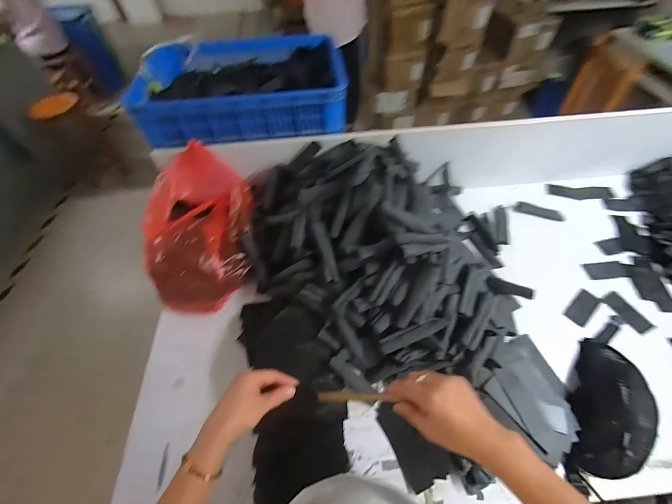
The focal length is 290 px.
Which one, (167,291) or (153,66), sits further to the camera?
(153,66)

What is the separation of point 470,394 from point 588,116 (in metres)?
1.320

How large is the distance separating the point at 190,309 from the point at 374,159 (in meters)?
0.611

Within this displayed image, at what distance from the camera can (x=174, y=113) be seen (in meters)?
0.792

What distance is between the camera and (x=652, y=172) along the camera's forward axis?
1.050 m

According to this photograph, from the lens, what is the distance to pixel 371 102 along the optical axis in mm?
2248

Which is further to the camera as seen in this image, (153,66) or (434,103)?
(434,103)

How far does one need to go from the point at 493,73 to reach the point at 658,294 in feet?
6.747

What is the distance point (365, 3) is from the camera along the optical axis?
1780mm

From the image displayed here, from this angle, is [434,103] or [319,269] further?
[434,103]

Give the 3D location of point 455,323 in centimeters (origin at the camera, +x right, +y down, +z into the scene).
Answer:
(26.5, 15.8, 64.8)

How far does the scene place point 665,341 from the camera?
73.8 cm

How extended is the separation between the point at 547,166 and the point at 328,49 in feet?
3.470

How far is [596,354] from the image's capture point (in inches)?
27.68

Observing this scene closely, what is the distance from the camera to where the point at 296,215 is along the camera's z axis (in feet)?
2.421

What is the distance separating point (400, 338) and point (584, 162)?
3.814 feet

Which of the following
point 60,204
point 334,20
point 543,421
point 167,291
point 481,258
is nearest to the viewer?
point 543,421

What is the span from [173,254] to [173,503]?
1.744 feet

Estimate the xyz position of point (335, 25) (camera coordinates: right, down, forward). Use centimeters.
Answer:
(-0.6, -137.5, 177.0)

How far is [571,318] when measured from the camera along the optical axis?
79.0cm

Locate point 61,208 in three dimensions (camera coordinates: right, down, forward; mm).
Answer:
(-1975, -316, 2103)

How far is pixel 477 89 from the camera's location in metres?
2.323

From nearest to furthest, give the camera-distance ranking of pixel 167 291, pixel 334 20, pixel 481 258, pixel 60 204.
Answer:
1. pixel 167 291
2. pixel 481 258
3. pixel 334 20
4. pixel 60 204
